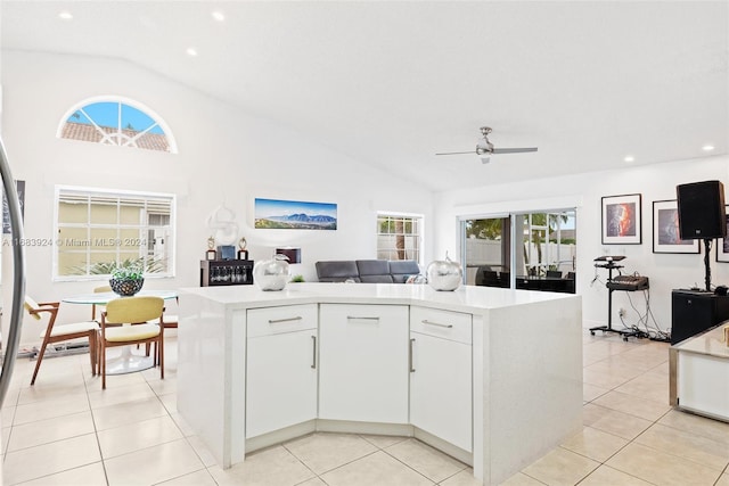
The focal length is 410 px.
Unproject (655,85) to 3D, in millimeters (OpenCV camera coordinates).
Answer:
(2626, -1418, 3691)

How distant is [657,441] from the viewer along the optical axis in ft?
7.88

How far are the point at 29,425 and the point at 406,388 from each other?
2.40 metres

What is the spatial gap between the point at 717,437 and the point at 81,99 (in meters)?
6.71

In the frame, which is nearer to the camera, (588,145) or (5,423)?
(5,423)

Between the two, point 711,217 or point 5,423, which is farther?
point 711,217

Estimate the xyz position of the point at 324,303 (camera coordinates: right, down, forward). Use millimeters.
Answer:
(-237, 354, 2396)

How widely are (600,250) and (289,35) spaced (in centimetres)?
507

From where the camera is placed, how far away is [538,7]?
3049mm

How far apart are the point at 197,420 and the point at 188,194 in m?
3.83

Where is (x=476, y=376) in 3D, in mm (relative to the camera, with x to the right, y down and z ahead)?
(540, 641, 1969)

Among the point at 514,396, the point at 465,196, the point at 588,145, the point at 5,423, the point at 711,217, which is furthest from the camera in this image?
the point at 465,196

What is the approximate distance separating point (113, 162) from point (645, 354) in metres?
6.60

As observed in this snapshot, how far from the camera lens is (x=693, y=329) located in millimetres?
4199

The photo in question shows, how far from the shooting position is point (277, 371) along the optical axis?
2238 millimetres

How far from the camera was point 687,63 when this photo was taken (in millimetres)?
3326

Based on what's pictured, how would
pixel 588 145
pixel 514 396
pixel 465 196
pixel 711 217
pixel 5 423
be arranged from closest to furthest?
pixel 514 396 → pixel 5 423 → pixel 711 217 → pixel 588 145 → pixel 465 196

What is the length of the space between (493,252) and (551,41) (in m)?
4.64

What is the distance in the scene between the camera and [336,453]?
222cm

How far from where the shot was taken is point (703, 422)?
266cm

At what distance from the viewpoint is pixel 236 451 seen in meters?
2.10

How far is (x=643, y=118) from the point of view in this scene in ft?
14.1

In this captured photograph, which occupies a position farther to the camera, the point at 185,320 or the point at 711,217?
the point at 711,217
